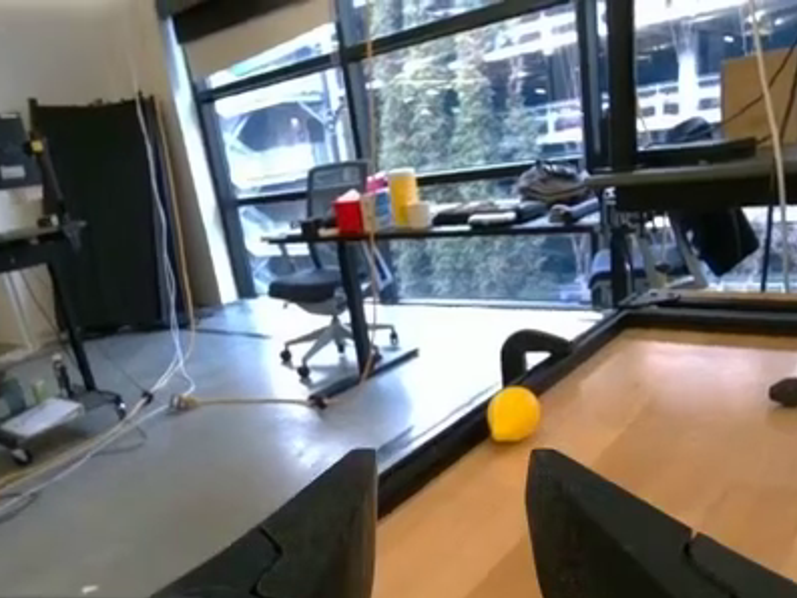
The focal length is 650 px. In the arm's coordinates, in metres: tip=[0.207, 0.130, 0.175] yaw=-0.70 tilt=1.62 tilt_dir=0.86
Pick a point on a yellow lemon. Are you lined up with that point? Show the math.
Yellow lemon: pixel (514, 404)
Where the gripper would land if lowered vertically: below the picture
Gap right in the picture ≈ 0.067 m
Gap up in the picture ≈ 0.392 m
Picture right, in the arm's axes = (cos(yaw), sin(yaw)) = (cos(-0.70), sin(-0.70)) = (0.765, -0.644)
Picture up, in the arm's axes = (-sin(yaw), cos(yaw)) = (0.644, 0.765)
Move = gap right * picture right + gap up * picture up = 0.067 * (0.765, -0.644) + 0.392 * (0.644, 0.765) = (0.304, 0.257) m
Goal = tip + move = (0.207, 0.130) + (0.304, 0.257) = (0.511, 0.387) m
Length of the move = sqrt(0.304^2 + 0.257^2) = 0.398 m
Lined up (within 0.02 m)? 0.398 >= 0.02, so no
